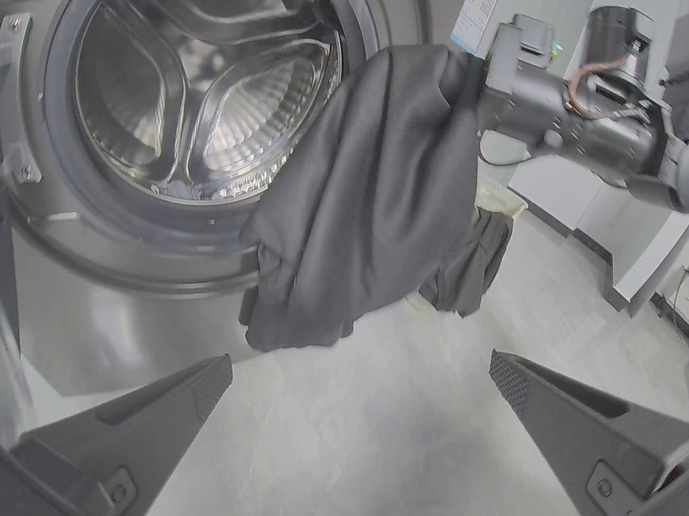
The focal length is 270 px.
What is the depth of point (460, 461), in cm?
41.7
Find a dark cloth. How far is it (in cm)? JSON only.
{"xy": [371, 202], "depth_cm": 21.3}
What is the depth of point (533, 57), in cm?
16.3
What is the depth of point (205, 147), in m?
0.49
